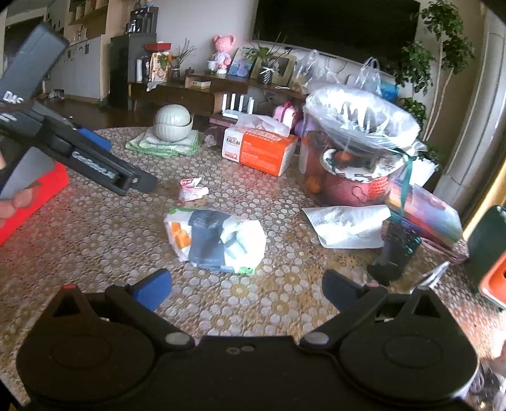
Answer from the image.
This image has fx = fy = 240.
Query: The crumpled packet wider than 10cm?
[A] Yes
[B] No
Result: B
Query: Going from the crumpled packet at (218, 242) to the tissue box at (259, 149), what are the camera-frame left/right, up/down and forward/back distances?
[A] left: 5.2cm; down: 15.4cm; forward: 19.8cm
[B] right: 5.2cm; up: 15.4cm; forward: 19.8cm
[C] right: 5.2cm; down: 15.4cm; forward: 19.8cm
[D] left: 5.2cm; up: 15.4cm; forward: 19.8cm
Result: B
